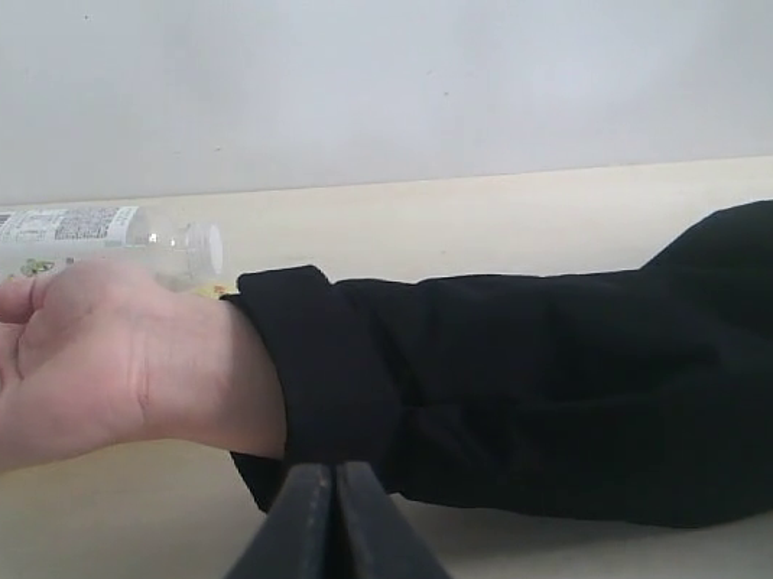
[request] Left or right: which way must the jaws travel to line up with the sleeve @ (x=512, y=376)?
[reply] right
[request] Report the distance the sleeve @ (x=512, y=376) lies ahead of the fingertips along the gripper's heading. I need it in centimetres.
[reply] 15.3
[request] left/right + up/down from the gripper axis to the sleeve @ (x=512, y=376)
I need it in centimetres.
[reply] right: 7.4, down: 4.6
